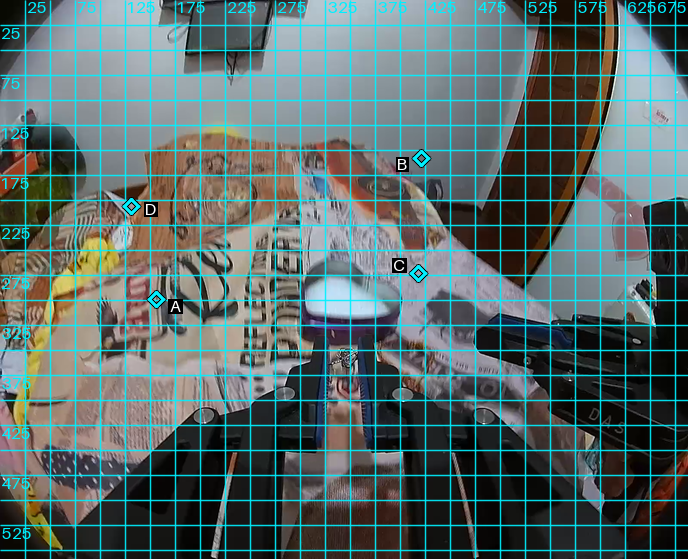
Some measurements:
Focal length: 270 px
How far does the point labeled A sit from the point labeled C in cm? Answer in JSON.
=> {"estimate_cm": 32.9}
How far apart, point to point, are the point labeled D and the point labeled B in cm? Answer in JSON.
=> {"estimate_cm": 172.4}
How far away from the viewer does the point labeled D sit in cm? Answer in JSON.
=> {"estimate_cm": 65.6}
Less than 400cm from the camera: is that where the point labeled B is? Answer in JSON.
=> {"estimate": true}
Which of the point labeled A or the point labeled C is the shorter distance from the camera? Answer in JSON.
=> {"estimate": "point labeled A"}
